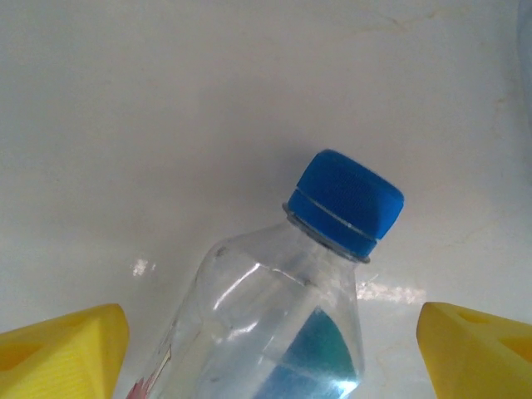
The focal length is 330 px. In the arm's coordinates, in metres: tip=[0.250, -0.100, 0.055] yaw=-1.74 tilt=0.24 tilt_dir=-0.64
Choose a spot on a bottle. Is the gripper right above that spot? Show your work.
Bottle: at (264, 327)
Spot straight below the gripper: (264, 286)
Gap right in the picture ≈ 0.000 m
Gap up in the picture ≈ -0.009 m
Picture right, in the arm's axes = (cos(yaw), sin(yaw)) = (cos(-1.74), sin(-1.74)) = (-0.168, -0.986)
Picture up, in the arm's axes = (-sin(yaw), cos(yaw)) = (0.986, -0.168)
Move = gap right × picture right + gap up × picture up = 0.000 × (-0.168, -0.986) + (-0.009) × (0.986, -0.168) = (-0.009, 0.002) m
New position = tip + move = (0.250, -0.100) + (-0.009, 0.002) = (0.241, -0.098) m
Length of the move = √((-0.009)² + 0.002²) = 0.009 m
Lined up (within 0.02 m)? 0.009 < 0.02, so yes
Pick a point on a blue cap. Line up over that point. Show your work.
Blue cap: at (344, 201)
Spot straight below the gripper: (264, 286)
Gap right in the picture ≈ 0.024 m
Gap up in the picture ≈ 0.031 m
Picture right, in the arm's axes = (cos(yaw), sin(yaw)) = (cos(-1.74), sin(-1.74)) = (-0.168, -0.986)
Picture up, in the arm's axes = (-sin(yaw), cos(yaw)) = (0.986, -0.168)
Move = gap right × picture right + gap up × picture up = 0.024 × (-0.168, -0.986) + 0.031 × (0.986, -0.168) = (0.027, -0.029) m
New position = tip + move = (0.250, -0.100) + (0.027, -0.029) = (0.277, -0.129) m
Length of the move = √(0.027² + (-0.029)²) = 0.040 m
Lined up to begin with (within 0.02 m)? 0.040 ≥ 0.02, so no
